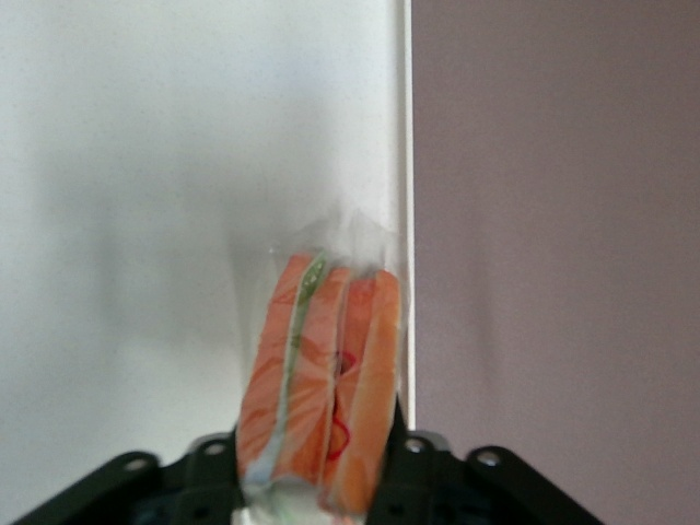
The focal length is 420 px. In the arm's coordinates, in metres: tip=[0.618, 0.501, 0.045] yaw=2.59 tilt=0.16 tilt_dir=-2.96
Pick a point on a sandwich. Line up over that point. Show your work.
Sandwich: pixel (323, 383)
Where the gripper would land: (328, 407)
Offset right in the image ≈ -0.003 m
Offset up in the image ≈ 0.018 m
Image right, in the arm's axes = (cos(yaw), sin(yaw)) = (cos(2.59), sin(2.59)) = (-0.852, 0.524)
Image up, in the arm's axes = (-sin(yaw), cos(yaw)) = (-0.524, -0.852)
Move = offset right × image right + offset up × image up = -0.003 × (-0.852, 0.524) + 0.018 × (-0.524, -0.852) = (-0.007, -0.017) m
Goal = tip + move = (0.618, 0.501) + (-0.007, -0.017) = (0.611, 0.484) m
Length of the move = √((-0.007)² + (-0.017)²) = 0.018 m
Lined up before the move (within 0.02 m)? 0.018 < 0.02, so yes
